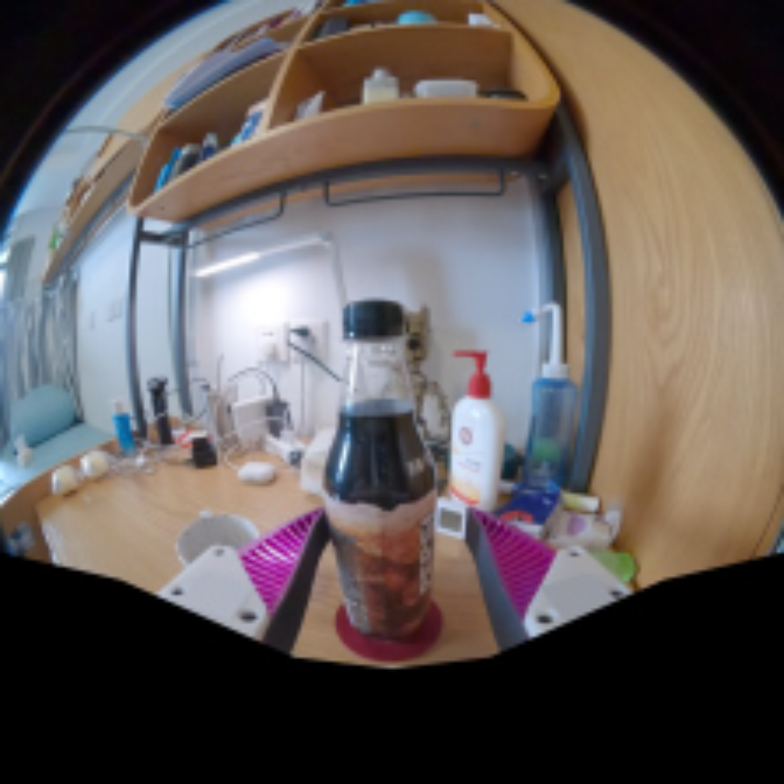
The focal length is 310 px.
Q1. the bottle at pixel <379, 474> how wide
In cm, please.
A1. 5.1 cm

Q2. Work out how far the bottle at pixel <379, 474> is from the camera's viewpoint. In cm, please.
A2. 13.6 cm

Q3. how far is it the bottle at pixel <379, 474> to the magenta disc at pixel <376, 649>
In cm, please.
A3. 16.5 cm

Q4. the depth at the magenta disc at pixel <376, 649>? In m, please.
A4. 0.169 m

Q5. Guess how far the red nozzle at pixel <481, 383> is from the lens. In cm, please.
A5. 34.1 cm

